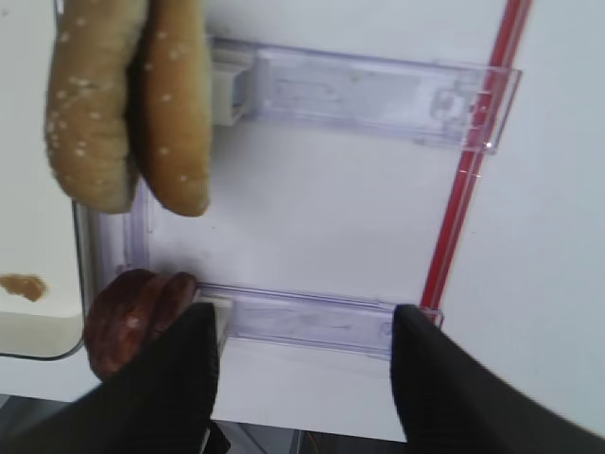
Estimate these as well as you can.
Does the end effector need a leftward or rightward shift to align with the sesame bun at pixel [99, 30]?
left

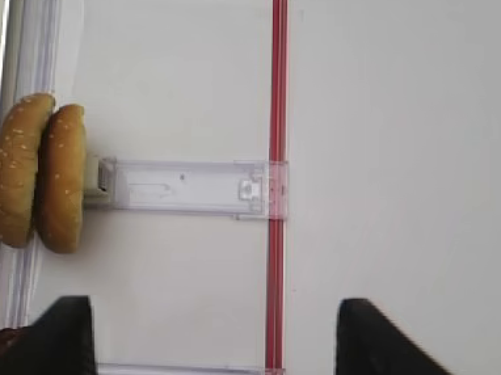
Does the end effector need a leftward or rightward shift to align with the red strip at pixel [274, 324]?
right

